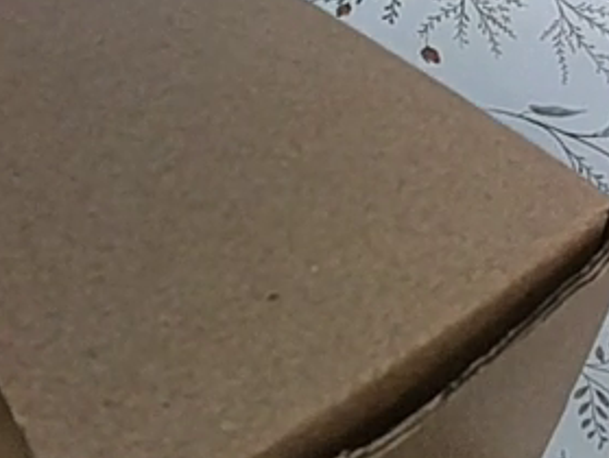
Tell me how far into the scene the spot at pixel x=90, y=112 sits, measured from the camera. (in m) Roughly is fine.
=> 0.08 metres.
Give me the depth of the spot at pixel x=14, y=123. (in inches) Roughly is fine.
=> 3 inches.
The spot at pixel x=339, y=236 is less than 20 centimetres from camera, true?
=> Yes.
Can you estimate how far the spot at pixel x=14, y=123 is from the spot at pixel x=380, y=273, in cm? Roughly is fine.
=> 4 centimetres.
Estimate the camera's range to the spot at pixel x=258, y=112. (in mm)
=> 77 millimetres.
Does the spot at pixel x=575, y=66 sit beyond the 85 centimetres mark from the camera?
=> No.
